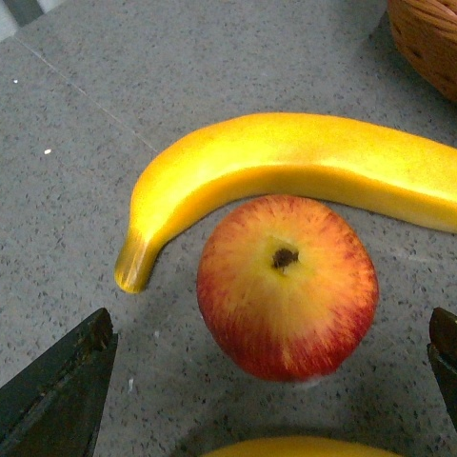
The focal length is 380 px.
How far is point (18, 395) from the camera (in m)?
0.067
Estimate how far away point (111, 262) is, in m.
0.200
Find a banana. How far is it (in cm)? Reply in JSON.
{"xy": [306, 167], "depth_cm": 17.6}
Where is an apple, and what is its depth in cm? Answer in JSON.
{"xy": [287, 287], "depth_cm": 12.4}
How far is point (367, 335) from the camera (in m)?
0.171
